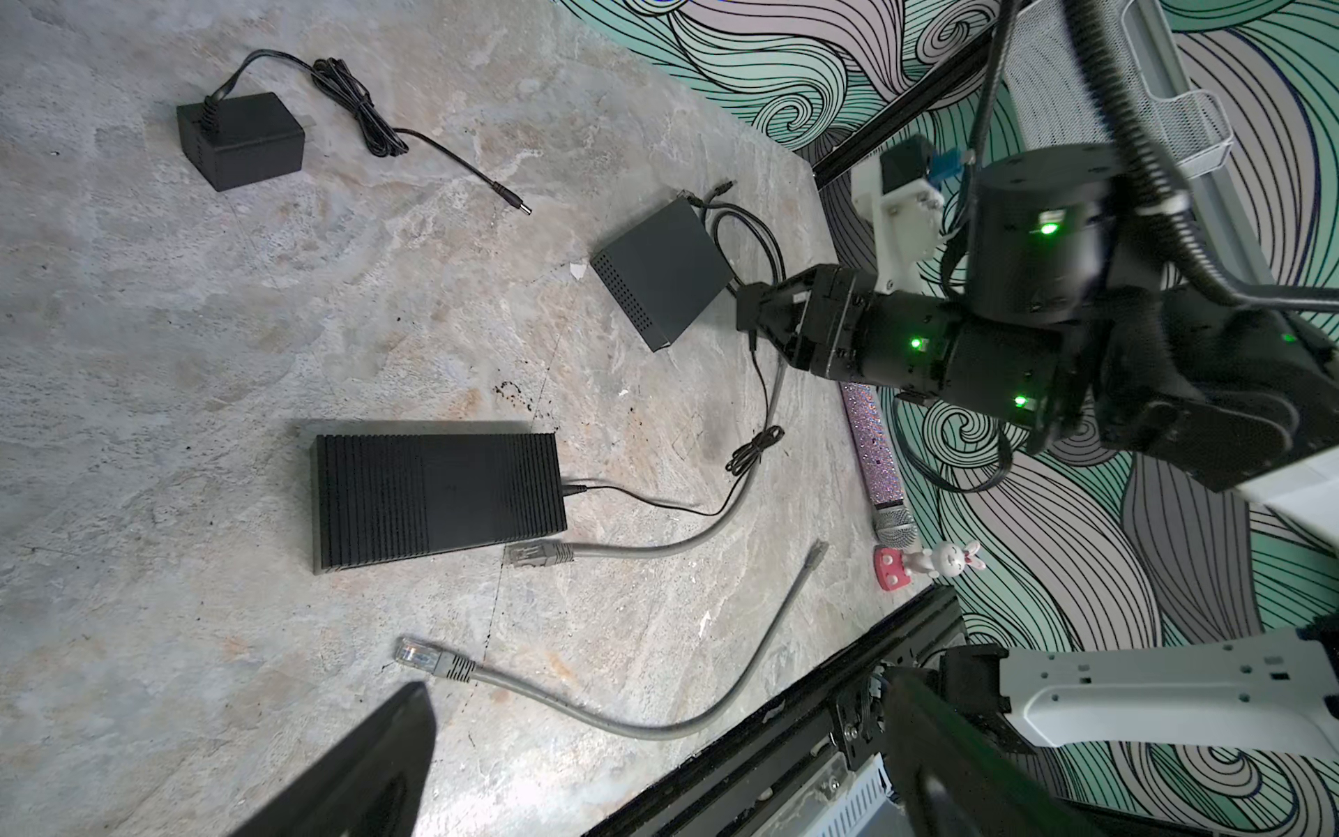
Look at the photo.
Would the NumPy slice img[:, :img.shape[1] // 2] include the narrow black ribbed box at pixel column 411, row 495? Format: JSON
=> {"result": "yes"}
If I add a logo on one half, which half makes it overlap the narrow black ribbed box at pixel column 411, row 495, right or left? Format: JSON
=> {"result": "left"}
